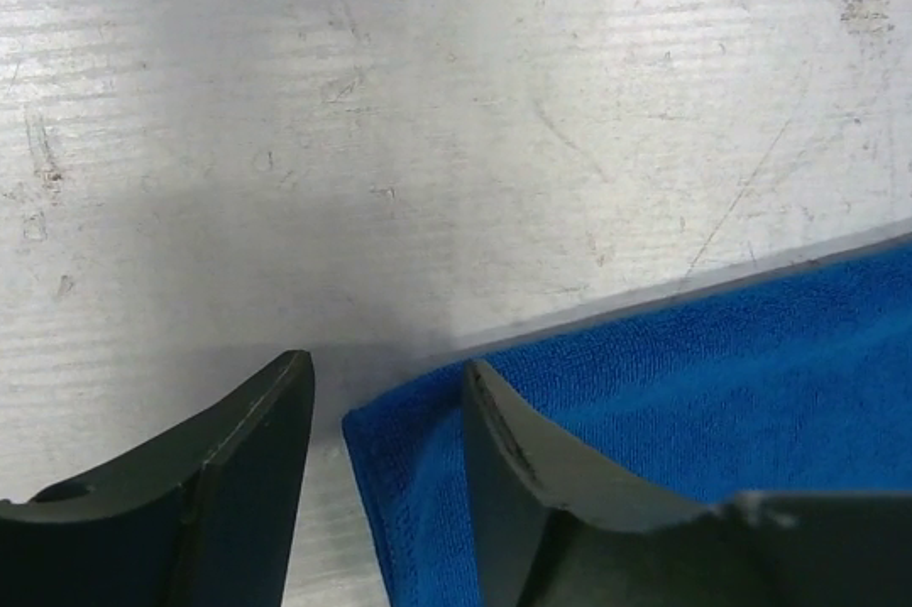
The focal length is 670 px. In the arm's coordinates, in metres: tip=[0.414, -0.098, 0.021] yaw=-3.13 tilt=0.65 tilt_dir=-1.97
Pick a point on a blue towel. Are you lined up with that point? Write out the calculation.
Blue towel: at (806, 379)
Spot straight below the gripper: (374, 357)
Offset right in the image ≈ 0.126 m
Offset up in the image ≈ -0.018 m
Image right, in the arm's axes = (cos(yaw), sin(yaw)) = (cos(-3.13), sin(-3.13)) = (-1.000, -0.012)
Image up, in the arm's axes = (-sin(yaw), cos(yaw)) = (0.012, -1.000)
Move = offset right * image right + offset up * image up = 0.126 * (-1.000, -0.012) + (-0.018) * (0.012, -1.000) = (-0.126, 0.016) m
Goal = tip + move = (0.414, -0.098) + (-0.126, 0.016) = (0.288, -0.082) m
Distance to move = sqrt((-0.126)^2 + 0.016^2) = 0.127 m
Lined up (within 0.02 m)? 0.127 >= 0.02, so no
